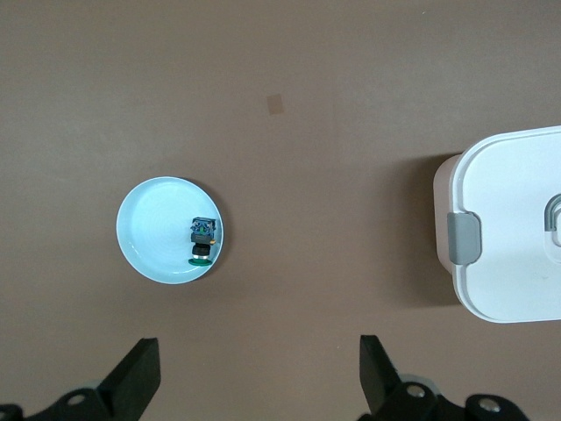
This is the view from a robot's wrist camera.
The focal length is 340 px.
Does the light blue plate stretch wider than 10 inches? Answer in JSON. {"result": false}
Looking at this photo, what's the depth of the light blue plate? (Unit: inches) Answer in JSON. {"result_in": 23.1}
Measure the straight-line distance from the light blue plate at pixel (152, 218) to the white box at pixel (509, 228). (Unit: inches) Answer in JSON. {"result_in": 20.9}
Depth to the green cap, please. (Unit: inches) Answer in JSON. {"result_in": 22.0}
